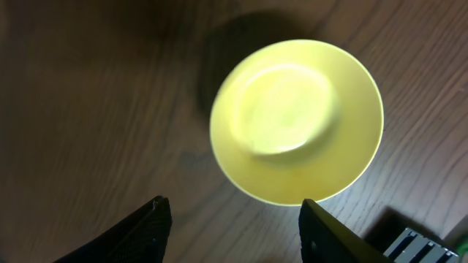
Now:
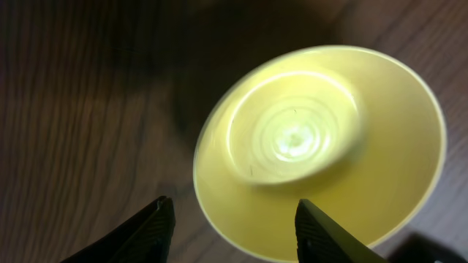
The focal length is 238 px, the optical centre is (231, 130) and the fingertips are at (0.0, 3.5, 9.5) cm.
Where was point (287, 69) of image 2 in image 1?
[278, 61]
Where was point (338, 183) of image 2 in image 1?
[321, 152]
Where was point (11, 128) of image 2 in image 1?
[82, 102]
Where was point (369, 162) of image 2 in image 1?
[342, 135]
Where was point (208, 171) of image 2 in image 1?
[220, 142]
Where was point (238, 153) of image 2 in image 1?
[244, 130]
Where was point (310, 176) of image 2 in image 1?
[300, 147]
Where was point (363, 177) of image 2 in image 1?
[338, 146]
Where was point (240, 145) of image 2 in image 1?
[245, 124]
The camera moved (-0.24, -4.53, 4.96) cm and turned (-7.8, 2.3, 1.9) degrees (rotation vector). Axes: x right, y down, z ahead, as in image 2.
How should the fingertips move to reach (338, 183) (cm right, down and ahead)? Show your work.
In image 1: (321, 152)
Lens distortion: small
Without the rotation = (321, 152) rotated by (7.8, -2.3, -1.9) degrees = (310, 117)
Disparity in y = 117 − 183 = -66 px
Pixels from centre = 117 − 130 = -13 px
Depth = (focal length × move down − pixels from centre × move ahead) / disparity = (238 × (-4.53) − (-13) × 4.96) / (-66) = (-1078.14 − (-64.48)) / (-66) = -1013.66 / (-66) = 15.4 cm
Right of the camera = (x − centre x) × depth / focal length = (338 − 231) × 15.4 / 238 = 6.9 cm
Down from the camera = (y − centre y) × depth / focal length = (183 − 130) × 15.4 / 238 = 3.4 cm
Offset = (right, down, depth) − fingertips = (6.9, 3.4, 15.4) − (0.0, 3.5, 9.5) = (6.9, -0.1, 5.9) cm
Would the fingertips close on that exact spot? no
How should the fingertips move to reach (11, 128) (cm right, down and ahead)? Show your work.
In image 1: (82, 102)
Lens distortion: small
Without the rotation = (82, 102) rotated by (7.8, -2.3, -1.9) degrees = (63, 73)
Disparity in y = 73 − 128 = -55 px
Pixels from centre = 73 − 130 = -57 px
Depth = (focal length × move down − pixels from centre × move ahead) / disparity = (238 × (-4.53) − (-57) × 4.96) / (-55) = (-1078.14 − (-282.72)) / (-55) = -795.42 / (-55) = 14.5 cm
Right of the camera ≈ -13.6 cm
Down from the camera ≈ -0.1 cm
Offset = (right, down, depth) − fingertips = (-13.6, -0.1, 14.5) − (0.0, 3.5, 9.5) = (-13.6, -3.6, 5.0) cm
Would the fingertips close on that exact spot? no
